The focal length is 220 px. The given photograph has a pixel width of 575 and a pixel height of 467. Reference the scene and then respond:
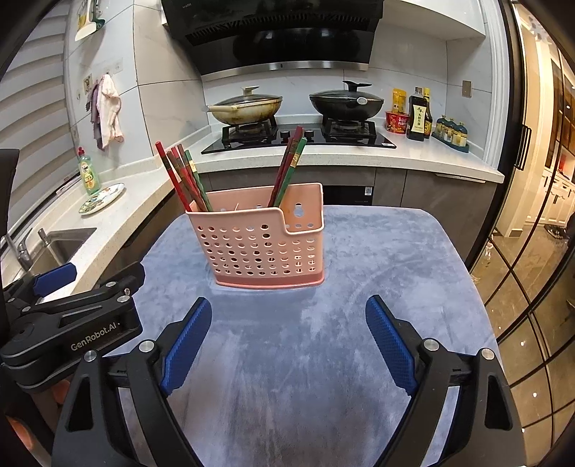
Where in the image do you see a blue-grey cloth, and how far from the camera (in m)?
(295,359), 0.255 m

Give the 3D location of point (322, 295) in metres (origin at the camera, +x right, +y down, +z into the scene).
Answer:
(0.051, 0.083, 0.331)

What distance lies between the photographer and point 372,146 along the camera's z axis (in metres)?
0.732

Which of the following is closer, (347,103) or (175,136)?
(347,103)

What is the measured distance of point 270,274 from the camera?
1.095 feet

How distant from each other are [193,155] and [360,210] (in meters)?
0.688

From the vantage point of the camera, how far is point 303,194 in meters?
0.313

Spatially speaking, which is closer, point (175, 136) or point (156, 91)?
point (156, 91)

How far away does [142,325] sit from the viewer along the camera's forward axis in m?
0.299

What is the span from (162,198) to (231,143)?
15.66 inches

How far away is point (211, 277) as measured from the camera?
1.248ft

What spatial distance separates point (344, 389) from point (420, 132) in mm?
1072

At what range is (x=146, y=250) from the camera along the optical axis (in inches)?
21.17

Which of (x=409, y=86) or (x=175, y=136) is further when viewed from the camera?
(x=409, y=86)

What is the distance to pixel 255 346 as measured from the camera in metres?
0.273

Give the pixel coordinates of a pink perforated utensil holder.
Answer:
[266,244]

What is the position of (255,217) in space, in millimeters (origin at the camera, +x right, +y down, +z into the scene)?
(-41, -29, 270)

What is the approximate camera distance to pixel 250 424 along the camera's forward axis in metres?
0.189

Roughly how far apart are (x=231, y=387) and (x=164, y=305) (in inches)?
7.61
